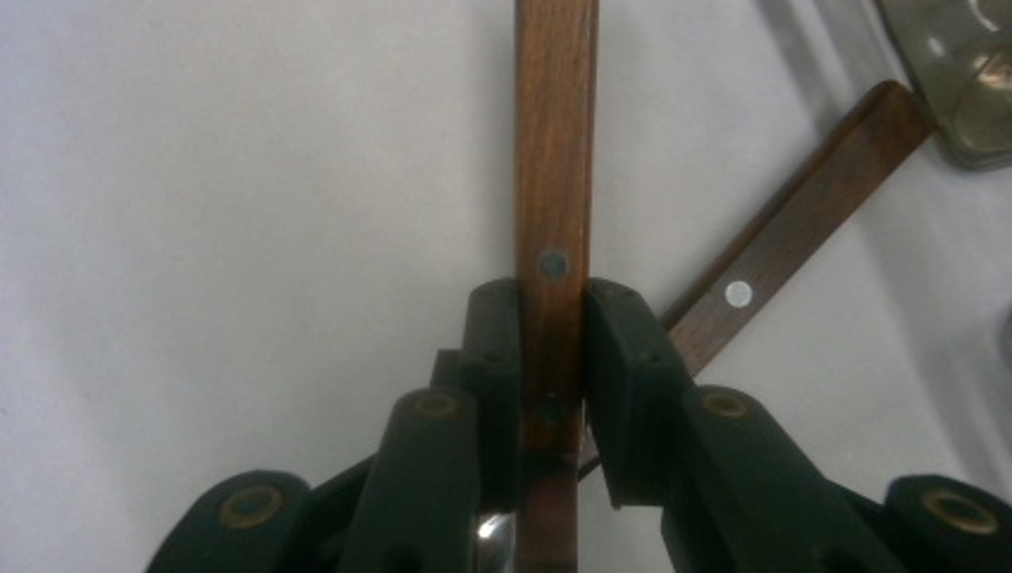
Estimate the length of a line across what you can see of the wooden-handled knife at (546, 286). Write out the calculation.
Physical size ≈ 1.1 cm
Endpoints: (519, 286), (585, 286)
Size in the image = 585 − 519 = 66 px
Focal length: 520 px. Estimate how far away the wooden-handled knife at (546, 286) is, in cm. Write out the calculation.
Distance = focal length × physical size ÷ size in the image = 520 × 1.1 ÷ 66 = 8.7 cm
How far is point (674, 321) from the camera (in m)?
0.11
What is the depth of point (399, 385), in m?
0.12
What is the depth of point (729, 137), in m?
0.12
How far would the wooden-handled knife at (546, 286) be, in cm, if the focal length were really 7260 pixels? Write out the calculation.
Distance = focal length × physical size ÷ size in the image = 7260 × 1.1 ÷ 66 = 121.0 cm
